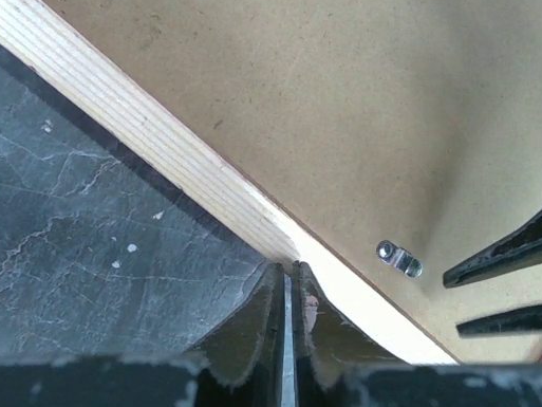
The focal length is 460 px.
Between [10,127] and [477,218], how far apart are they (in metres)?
0.170

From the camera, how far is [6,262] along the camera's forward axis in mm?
142

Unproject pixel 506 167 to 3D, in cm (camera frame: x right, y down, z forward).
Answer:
(9.8, -1.5, 18.5)

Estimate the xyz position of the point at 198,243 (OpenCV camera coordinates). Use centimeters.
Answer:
(-2.5, 1.4, 16.0)

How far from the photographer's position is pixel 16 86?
0.445ft

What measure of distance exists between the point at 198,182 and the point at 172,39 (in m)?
0.042

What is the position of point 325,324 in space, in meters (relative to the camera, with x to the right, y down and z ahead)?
(0.011, 0.024, 0.092)

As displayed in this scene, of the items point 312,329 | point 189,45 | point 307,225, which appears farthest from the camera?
point 307,225

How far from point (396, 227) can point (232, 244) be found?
6.2 centimetres

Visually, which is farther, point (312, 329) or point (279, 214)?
point (279, 214)

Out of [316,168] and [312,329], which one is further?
[316,168]

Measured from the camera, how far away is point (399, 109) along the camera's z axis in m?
0.164

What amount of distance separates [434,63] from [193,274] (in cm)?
11.5

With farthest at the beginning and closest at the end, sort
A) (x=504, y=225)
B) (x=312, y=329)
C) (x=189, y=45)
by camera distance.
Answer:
(x=504, y=225) > (x=189, y=45) > (x=312, y=329)

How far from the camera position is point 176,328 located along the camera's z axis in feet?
0.531

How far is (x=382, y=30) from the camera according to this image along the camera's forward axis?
6.17 inches

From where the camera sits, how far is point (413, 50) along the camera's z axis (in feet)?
0.530

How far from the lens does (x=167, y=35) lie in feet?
0.445

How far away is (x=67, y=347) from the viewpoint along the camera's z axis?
0.151 metres

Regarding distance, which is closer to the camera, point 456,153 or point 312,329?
point 312,329

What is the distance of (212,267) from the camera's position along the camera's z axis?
163mm

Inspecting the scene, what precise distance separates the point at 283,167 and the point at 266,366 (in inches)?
3.55
